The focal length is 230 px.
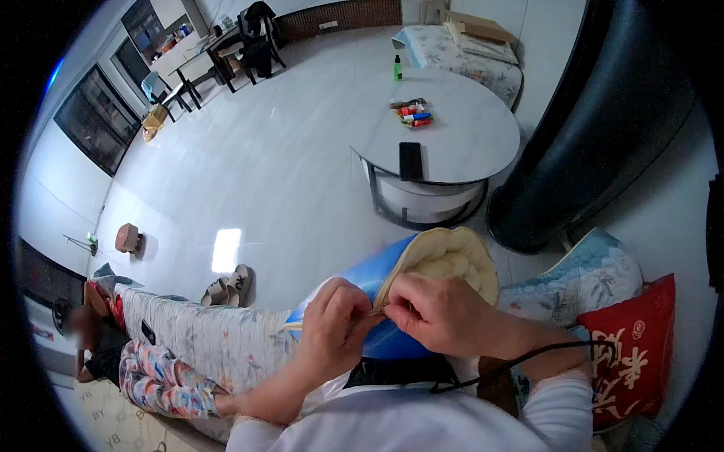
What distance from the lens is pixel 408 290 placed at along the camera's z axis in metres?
0.21

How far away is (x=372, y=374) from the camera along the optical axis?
381mm

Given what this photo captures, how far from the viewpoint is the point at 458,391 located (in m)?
0.25

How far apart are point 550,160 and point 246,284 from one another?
5.309 feet

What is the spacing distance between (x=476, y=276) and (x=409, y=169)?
0.45 meters

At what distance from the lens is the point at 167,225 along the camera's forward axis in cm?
174.2

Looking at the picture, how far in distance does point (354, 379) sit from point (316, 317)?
0.995ft

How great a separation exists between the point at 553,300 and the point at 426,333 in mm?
594

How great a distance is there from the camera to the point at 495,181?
42.05 inches

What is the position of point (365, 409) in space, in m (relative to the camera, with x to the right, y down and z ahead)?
(-0.010, 0.237, 0.246)

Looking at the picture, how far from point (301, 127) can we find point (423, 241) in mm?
1648

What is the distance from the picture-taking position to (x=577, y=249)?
2.045 ft

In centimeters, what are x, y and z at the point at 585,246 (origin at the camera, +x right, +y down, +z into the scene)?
(79.6, 4.7, 59.1)

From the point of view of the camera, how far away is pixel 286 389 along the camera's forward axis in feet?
0.75

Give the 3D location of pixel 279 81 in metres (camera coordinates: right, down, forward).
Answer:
(-1.000, -1.628, 1.936)

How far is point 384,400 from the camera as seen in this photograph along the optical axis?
26.7 cm

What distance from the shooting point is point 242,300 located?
41.37 inches
